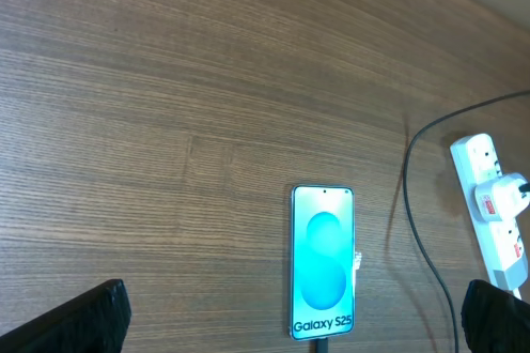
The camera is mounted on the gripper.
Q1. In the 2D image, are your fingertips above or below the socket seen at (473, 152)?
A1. Below

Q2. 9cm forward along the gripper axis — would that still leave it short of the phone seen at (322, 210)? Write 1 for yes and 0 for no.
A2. 1

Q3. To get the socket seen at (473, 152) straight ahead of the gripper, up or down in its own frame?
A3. Down

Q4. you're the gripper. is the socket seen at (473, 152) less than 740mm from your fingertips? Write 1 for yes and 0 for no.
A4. 1

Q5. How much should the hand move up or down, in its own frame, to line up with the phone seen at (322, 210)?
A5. Down: 11.2cm

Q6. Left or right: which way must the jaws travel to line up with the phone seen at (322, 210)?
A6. Right

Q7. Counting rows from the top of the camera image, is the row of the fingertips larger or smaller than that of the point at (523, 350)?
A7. Smaller

